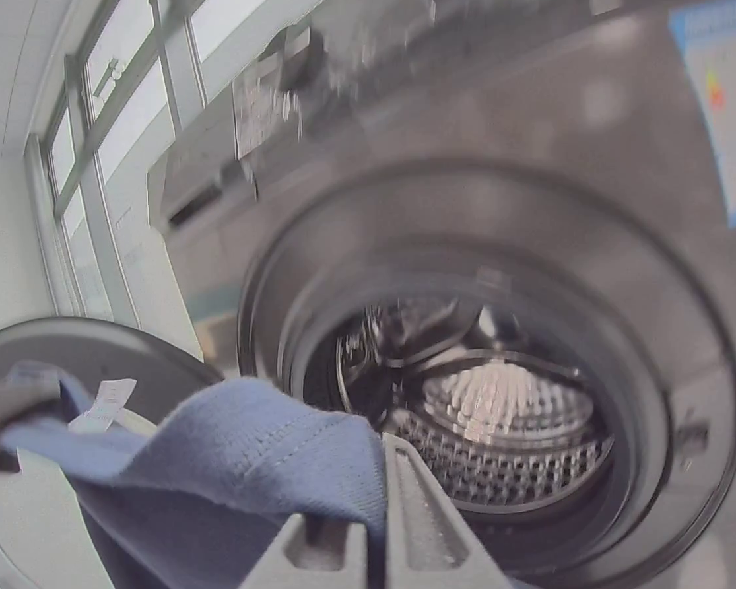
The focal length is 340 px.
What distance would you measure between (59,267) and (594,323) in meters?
4.055

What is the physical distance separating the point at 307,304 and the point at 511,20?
257mm

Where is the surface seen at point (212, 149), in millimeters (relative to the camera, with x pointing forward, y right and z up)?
(288, -147, 133)

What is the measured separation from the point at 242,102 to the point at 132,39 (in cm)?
226.3

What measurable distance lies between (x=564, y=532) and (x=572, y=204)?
0.300 meters

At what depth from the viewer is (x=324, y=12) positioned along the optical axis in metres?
0.198

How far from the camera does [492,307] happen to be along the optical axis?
20.9 centimetres

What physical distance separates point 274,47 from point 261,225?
147 millimetres

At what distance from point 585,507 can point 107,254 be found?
2914mm

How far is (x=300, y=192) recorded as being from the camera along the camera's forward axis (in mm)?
256

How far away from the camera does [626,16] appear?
0.371 feet

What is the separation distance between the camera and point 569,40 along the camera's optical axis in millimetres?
133

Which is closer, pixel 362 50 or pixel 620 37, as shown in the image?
pixel 620 37

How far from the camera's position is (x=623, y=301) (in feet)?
0.562

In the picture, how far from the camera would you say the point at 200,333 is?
407mm

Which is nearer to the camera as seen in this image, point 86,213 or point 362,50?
point 362,50

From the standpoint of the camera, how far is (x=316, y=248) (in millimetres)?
275

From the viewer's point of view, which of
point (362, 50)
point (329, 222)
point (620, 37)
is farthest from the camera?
point (329, 222)

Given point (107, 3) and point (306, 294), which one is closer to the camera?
point (306, 294)

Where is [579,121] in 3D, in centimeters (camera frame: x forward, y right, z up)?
(14.8, 11.1, 8.8)

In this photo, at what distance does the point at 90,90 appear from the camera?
1.925 m

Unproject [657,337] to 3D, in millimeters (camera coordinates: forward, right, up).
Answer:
(165, 170, -29)

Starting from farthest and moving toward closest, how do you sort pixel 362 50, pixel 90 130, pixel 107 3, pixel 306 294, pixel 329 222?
pixel 90 130, pixel 107 3, pixel 306 294, pixel 329 222, pixel 362 50
